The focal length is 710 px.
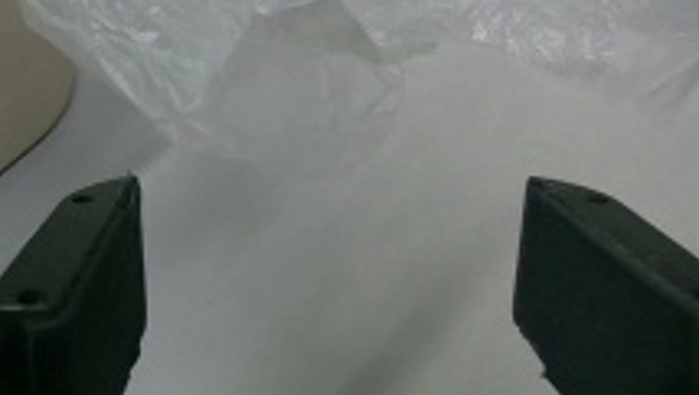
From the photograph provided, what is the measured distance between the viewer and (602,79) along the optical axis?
19.6 cm

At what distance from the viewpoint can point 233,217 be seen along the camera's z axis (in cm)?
18.4

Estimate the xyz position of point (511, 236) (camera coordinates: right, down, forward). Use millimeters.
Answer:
(38, 9, 175)

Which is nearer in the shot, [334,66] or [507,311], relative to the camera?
[507,311]

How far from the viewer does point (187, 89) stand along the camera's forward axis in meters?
0.201

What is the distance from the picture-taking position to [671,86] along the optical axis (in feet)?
0.634

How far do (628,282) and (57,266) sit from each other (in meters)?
0.063

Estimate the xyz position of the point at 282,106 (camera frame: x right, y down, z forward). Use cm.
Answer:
(-1.9, -2.6, 19.9)

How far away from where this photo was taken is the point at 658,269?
0.080m

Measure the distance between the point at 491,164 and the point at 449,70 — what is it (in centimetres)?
3.3

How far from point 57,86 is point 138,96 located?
23mm

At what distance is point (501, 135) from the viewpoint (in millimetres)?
190

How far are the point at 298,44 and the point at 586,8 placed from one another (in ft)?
0.270

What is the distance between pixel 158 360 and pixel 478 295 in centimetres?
7.7

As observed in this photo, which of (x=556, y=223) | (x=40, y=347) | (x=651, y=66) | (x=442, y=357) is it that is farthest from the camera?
(x=651, y=66)

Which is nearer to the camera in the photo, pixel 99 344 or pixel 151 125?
pixel 99 344

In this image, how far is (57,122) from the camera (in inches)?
7.90

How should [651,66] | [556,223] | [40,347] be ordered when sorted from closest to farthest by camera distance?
[40,347] < [556,223] < [651,66]

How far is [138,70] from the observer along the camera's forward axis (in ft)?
0.674

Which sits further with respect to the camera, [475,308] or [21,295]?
[475,308]

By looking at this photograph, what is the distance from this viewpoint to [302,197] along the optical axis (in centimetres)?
18.5

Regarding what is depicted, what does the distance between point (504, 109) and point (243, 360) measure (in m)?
0.095

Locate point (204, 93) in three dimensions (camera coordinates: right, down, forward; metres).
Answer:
(-0.042, -0.030, 0.201)
